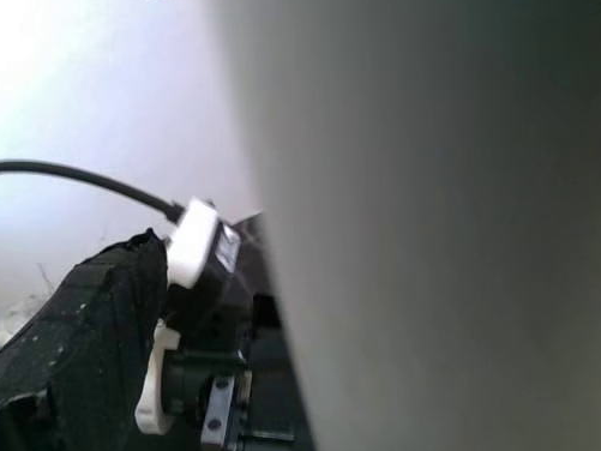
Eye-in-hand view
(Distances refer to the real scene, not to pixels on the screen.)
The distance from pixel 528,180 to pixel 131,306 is 0.06 meters.
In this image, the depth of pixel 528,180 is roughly 0.07 meters.
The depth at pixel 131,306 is 0.08 meters.
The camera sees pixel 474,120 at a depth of 0.07 meters.
